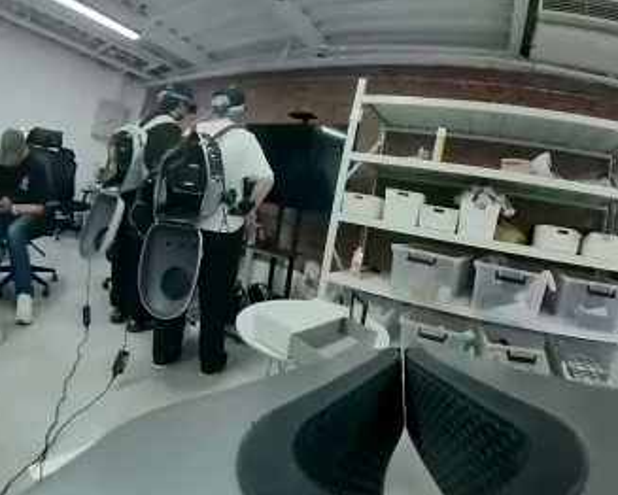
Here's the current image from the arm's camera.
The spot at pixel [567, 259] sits 1.16 meters from the camera.
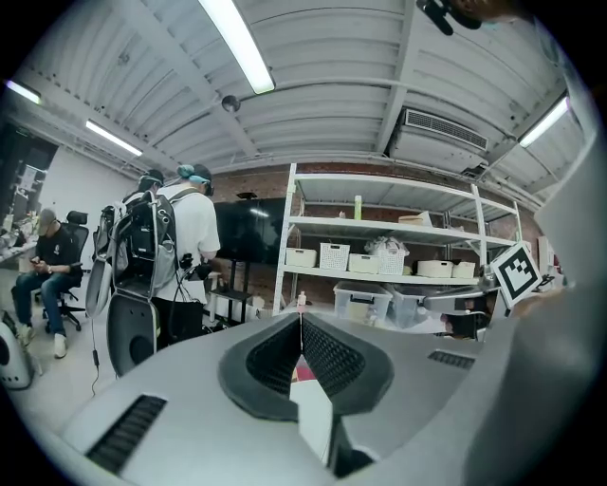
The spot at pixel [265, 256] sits 1.43 meters from the camera.
